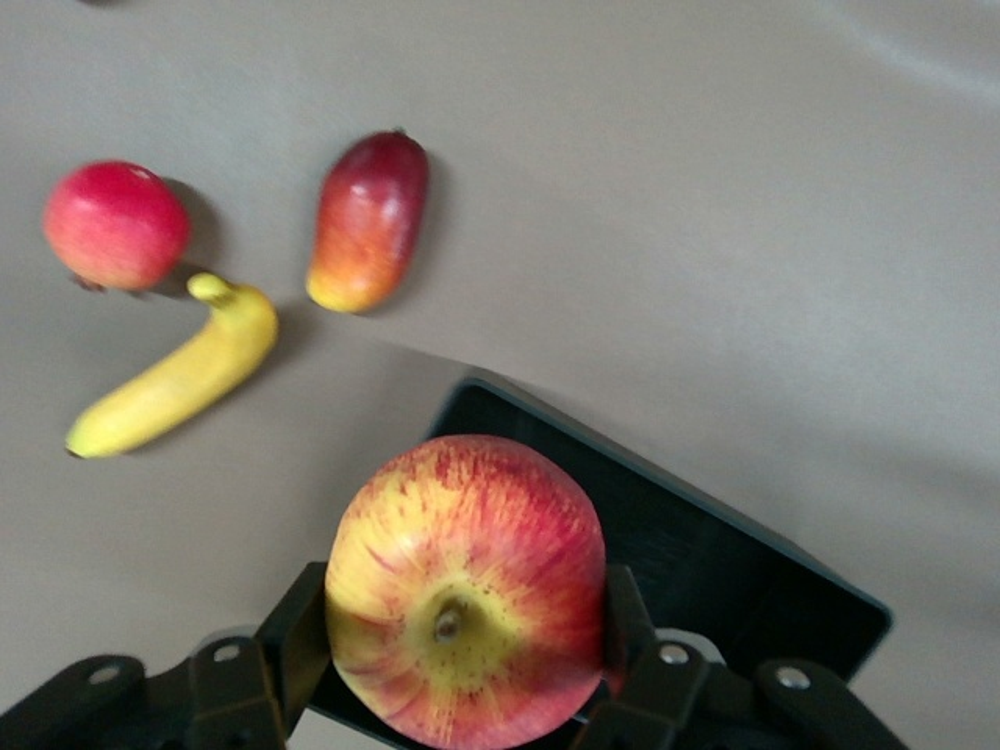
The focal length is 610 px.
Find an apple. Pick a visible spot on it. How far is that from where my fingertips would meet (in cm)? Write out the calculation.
Where the fingertips would meet: at (467, 610), depth ≈ 16.4 cm
Apple: at (466, 588), depth ≈ 13.4 cm
Ahead = object depth - fingertip depth = 13.4 - 16.4 = -3.0 cm
Right of the fingertips ≈ 0.2 cm
Down from the fingertips ≈ -1.7 cm
Distance = √(ahead² + right² + down²) = √((-3.0)² + 0.2² + (-1.7)²) = 3.5 cm
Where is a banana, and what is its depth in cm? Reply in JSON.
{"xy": [177, 380], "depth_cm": 40.7}
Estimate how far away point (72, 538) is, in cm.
46.8
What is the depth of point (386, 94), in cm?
40.8
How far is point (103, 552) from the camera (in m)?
0.471
